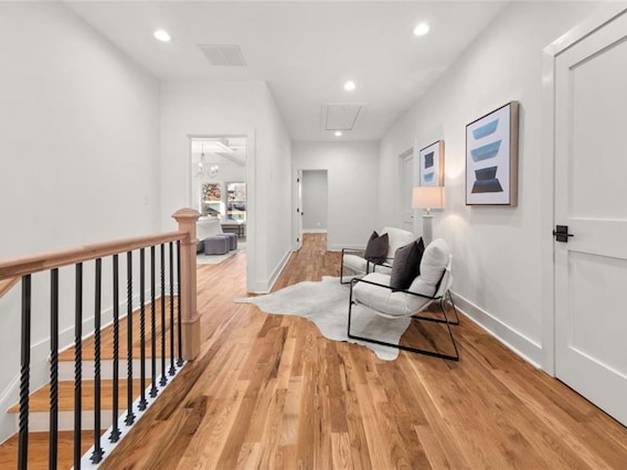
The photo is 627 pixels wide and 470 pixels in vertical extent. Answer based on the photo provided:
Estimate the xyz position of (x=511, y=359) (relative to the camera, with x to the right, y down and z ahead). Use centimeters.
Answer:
(143, 90, 228)

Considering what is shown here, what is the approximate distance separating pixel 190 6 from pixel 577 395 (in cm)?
382

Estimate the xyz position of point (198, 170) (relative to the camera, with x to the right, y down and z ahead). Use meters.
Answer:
(-3.91, -2.19, 10.68)

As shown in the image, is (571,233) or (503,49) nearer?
(571,233)

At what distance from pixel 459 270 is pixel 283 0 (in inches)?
117

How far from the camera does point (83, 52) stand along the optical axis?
8.96 ft

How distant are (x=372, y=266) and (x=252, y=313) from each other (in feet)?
5.48

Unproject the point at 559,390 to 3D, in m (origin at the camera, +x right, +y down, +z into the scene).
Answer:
(1.46, 0.93, 1.89)

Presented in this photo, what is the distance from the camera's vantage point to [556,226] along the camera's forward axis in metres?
1.99

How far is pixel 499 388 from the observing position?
75.5 inches

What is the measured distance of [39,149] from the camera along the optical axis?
2309 millimetres

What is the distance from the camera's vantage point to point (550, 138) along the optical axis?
6.61ft

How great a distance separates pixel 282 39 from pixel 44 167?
2273 mm

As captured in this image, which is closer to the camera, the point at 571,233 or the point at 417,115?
the point at 571,233

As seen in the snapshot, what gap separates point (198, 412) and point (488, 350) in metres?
2.10

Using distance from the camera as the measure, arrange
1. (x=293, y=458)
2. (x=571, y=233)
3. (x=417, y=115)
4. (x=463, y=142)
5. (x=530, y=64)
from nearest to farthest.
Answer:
1. (x=293, y=458)
2. (x=571, y=233)
3. (x=530, y=64)
4. (x=463, y=142)
5. (x=417, y=115)

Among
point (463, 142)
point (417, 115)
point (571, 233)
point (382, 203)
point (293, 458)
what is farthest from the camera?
point (382, 203)

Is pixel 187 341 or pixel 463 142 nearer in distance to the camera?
pixel 187 341

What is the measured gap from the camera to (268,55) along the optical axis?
3.33 metres

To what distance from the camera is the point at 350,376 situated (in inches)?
81.2

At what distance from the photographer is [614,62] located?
5.31 ft

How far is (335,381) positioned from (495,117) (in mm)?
2394

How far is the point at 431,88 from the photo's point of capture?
13.6ft
